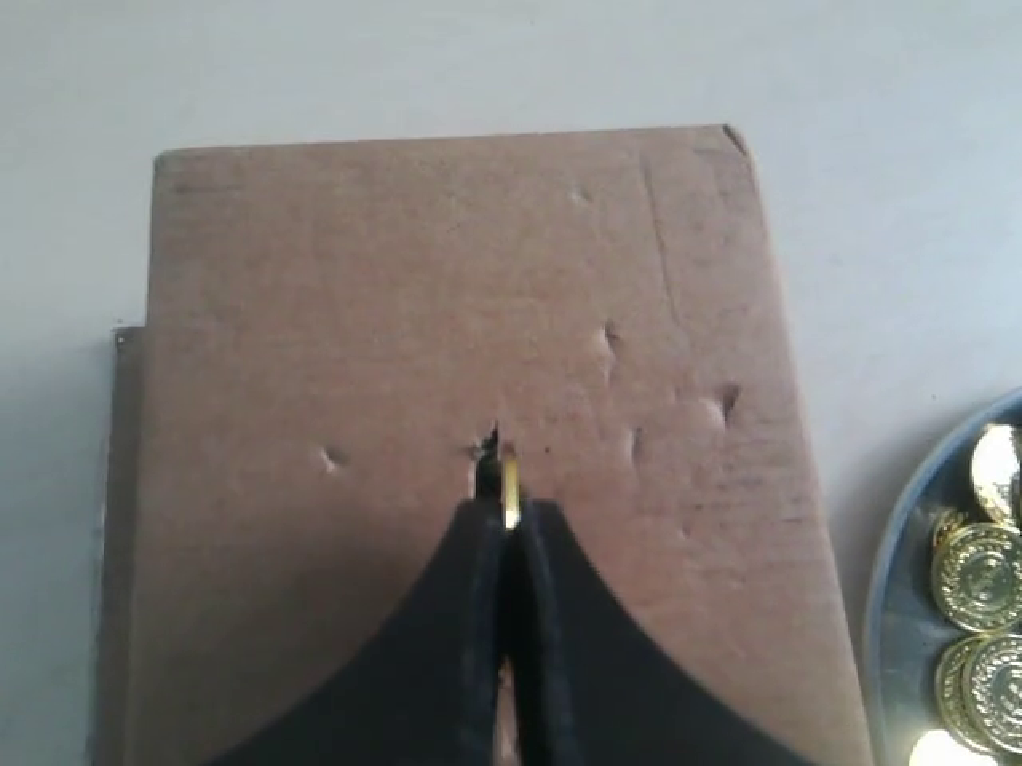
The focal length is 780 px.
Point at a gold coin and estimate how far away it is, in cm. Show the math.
Position in the image: (978, 567)
Edges: (976, 524), (976, 631)
Apparent size = 631 - 524 = 107 px
Physical size ≈ 3.3 cm
Depth = focal length · physical size / apparent size = 780 · 3.3 / 107 = 24.1 cm
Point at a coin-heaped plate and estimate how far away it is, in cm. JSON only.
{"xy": [906, 637], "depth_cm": 24.8}
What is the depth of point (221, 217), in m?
0.169
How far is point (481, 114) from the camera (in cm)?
30.3
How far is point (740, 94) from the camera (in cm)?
30.9
